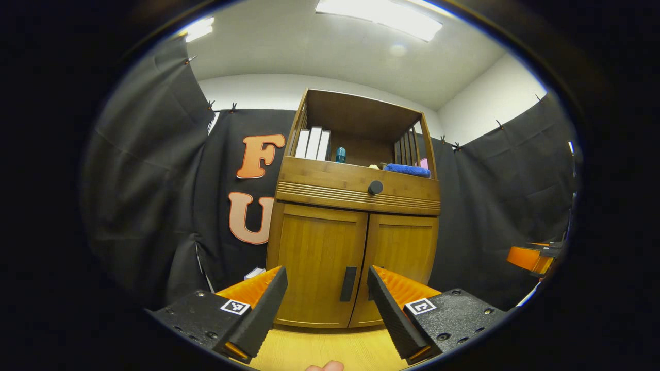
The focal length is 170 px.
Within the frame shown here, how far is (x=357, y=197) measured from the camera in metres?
0.474

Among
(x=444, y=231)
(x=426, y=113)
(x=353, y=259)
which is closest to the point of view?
(x=353, y=259)

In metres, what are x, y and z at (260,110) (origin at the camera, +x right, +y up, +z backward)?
(-0.497, 0.648, -1.004)

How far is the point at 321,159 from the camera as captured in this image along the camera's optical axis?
23.19 inches

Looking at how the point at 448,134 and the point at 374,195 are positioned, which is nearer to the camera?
the point at 374,195

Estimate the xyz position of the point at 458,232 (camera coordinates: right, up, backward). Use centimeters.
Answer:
(94.4, -36.8, -89.4)

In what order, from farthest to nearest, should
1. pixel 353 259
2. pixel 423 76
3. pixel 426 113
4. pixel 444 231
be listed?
pixel 426 113 > pixel 423 76 > pixel 444 231 > pixel 353 259

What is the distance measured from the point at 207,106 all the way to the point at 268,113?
47.1 centimetres

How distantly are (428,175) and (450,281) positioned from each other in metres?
1.036

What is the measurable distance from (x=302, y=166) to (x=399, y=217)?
353mm

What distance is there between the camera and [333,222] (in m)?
0.458

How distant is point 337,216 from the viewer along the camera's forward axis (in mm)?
462

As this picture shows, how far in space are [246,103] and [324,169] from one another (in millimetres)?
1863

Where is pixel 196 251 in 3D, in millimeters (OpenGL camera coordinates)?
(-784, -422, -670)

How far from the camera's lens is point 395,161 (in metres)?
0.918

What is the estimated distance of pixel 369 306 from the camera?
40.6 centimetres

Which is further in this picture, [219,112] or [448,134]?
[448,134]

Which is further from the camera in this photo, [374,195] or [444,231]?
[444,231]

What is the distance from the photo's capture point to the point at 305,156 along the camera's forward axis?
0.589m

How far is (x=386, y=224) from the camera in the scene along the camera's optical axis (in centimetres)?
47.3

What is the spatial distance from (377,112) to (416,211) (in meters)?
0.597

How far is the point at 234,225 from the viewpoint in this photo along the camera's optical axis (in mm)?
783

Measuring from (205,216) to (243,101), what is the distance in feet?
5.568
